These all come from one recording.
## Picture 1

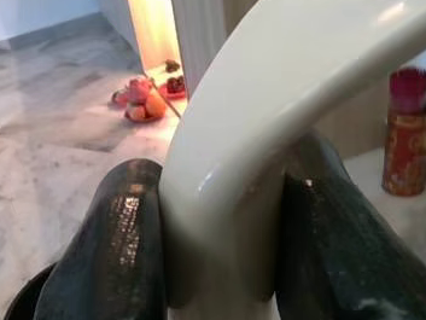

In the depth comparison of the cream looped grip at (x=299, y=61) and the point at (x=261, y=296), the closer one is the cream looped grip at (x=299, y=61).
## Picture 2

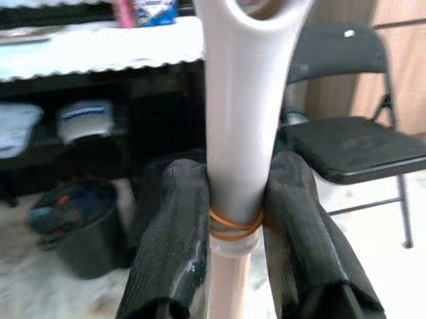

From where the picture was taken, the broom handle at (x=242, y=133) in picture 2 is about 3 inches away.
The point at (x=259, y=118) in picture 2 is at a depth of 3 inches.
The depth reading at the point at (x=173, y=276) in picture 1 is 3 inches.
